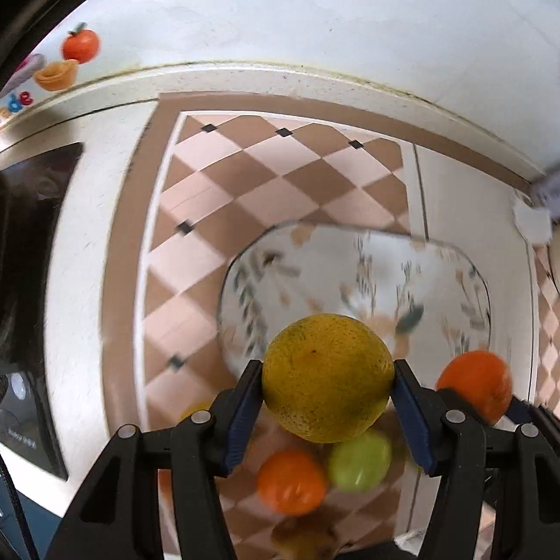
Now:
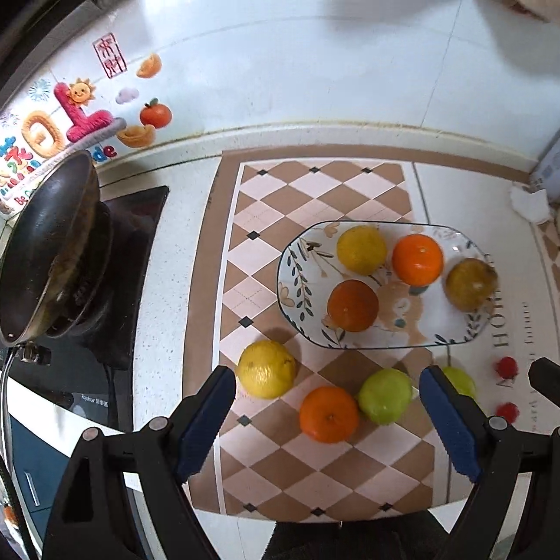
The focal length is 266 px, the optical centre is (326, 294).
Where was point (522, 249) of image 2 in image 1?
[515, 274]
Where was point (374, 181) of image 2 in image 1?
[364, 161]
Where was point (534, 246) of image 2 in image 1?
[526, 270]
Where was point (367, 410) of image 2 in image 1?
[336, 481]
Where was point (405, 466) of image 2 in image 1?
[370, 510]
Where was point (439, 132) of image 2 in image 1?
[453, 115]
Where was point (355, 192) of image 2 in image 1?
[337, 175]
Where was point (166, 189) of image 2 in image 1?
[80, 147]
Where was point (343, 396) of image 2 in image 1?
[309, 467]
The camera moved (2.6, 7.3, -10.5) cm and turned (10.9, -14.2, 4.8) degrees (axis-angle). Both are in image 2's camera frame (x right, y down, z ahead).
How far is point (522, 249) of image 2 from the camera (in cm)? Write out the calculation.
Match in image 1: (515, 274)
Lens distortion: too large to triangulate
Depth by eye ≈ 35.5 cm
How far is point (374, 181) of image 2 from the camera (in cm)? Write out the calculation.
Match in image 1: (364, 161)
Lens distortion: too large to triangulate
Depth by eye ≈ 38.3 cm
